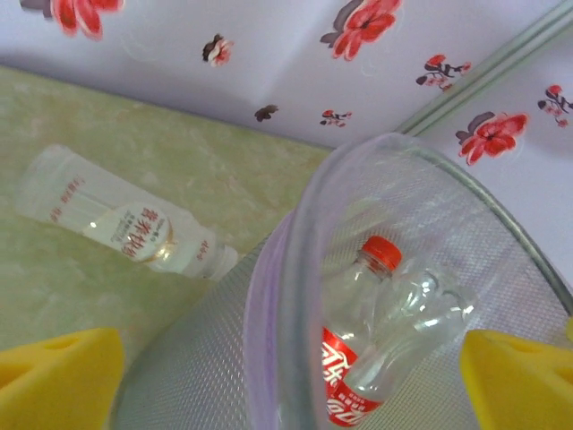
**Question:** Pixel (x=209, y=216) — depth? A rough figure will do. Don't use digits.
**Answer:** Seventeen inches.

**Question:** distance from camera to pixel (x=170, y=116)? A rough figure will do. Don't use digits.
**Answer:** Nineteen inches.

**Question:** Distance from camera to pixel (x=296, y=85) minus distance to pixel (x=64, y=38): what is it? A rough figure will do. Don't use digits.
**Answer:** Six inches.

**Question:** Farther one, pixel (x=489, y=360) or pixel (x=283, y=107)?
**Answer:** Pixel (x=283, y=107).

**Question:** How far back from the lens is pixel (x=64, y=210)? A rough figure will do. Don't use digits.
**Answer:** Eleven inches.

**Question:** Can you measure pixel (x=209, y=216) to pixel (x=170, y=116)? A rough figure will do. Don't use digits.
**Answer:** Six inches.

